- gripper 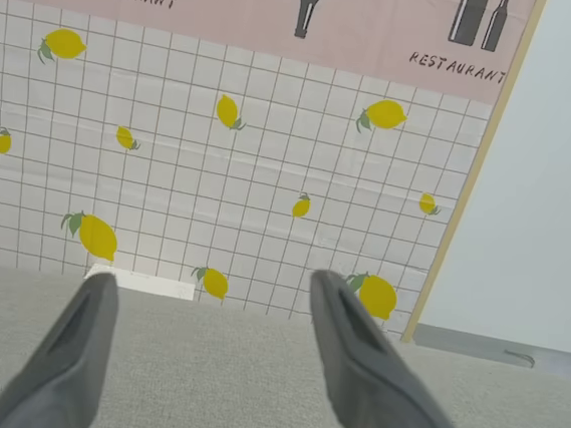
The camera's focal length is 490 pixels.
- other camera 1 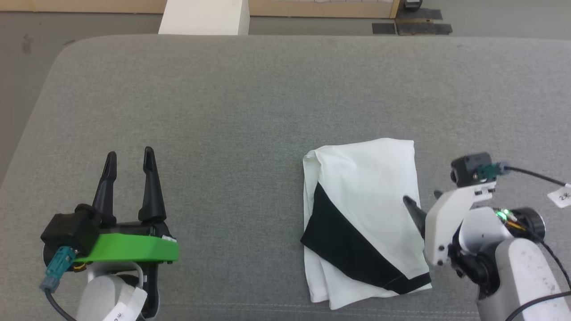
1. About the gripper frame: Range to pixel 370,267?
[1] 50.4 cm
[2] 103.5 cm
2
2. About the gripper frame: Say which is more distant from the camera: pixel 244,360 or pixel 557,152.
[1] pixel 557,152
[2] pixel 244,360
1
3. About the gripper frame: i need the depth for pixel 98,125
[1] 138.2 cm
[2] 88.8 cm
2
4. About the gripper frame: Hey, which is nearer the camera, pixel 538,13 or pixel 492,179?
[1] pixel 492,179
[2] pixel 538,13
2
